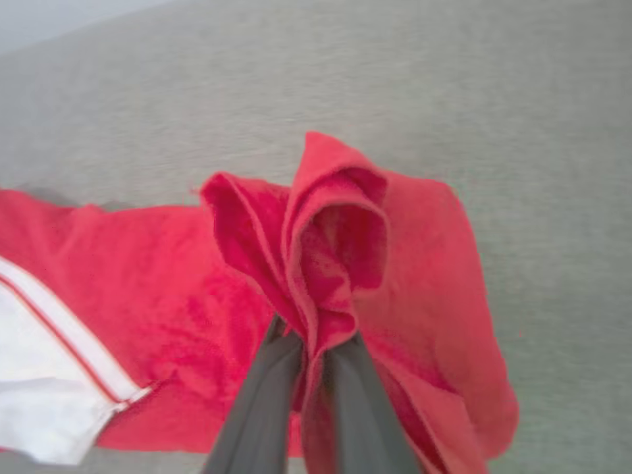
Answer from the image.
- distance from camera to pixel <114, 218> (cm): 18
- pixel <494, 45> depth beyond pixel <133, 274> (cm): 4
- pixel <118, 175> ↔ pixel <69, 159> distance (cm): 5
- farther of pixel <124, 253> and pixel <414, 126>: pixel <414, 126>
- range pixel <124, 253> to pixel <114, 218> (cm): 2
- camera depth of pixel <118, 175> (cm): 22
